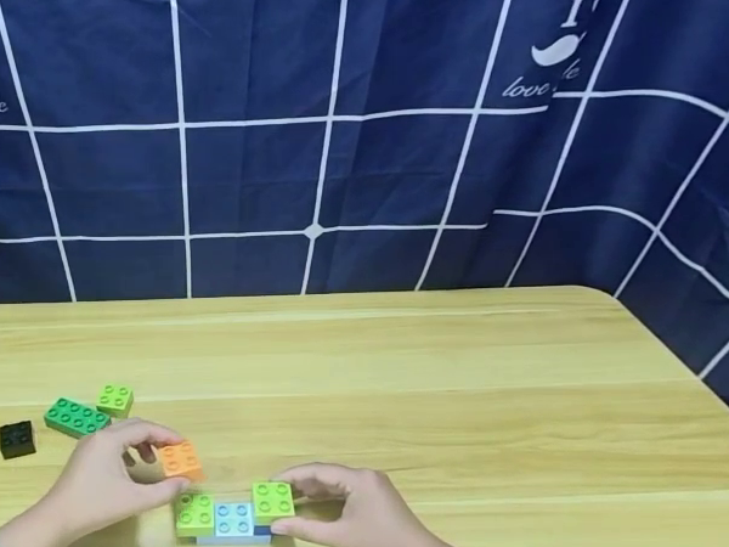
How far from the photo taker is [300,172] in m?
0.644

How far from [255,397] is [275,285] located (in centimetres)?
20.8

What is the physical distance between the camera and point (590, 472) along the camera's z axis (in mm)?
632

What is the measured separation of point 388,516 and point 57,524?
24.5 centimetres

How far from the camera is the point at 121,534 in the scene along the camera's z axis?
1.483 feet

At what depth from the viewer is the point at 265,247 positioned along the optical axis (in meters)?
0.704

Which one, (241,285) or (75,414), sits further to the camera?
(241,285)

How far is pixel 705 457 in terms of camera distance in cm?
68.6

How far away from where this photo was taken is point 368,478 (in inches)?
18.10

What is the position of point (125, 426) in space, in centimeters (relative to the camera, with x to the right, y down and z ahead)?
(-18.9, 13.9, 42.7)

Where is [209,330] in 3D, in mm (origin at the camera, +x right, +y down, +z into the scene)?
(-181, 76, 660)

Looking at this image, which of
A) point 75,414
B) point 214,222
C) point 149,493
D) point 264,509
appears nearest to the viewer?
point 149,493

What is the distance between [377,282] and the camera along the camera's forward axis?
0.797 metres

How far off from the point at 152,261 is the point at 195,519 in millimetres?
360

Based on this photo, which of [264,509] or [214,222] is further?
[214,222]

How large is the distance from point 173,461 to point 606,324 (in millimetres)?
604

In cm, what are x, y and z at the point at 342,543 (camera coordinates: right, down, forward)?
(-1.6, 23.1, 44.5)

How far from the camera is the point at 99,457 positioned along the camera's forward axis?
39.5 cm

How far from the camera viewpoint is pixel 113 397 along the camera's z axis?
54.8 cm

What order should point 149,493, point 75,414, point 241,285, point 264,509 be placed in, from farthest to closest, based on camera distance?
1. point 241,285
2. point 75,414
3. point 264,509
4. point 149,493

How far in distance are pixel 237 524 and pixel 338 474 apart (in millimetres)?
102

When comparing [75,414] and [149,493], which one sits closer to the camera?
[149,493]

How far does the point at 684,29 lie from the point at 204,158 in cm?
49.0
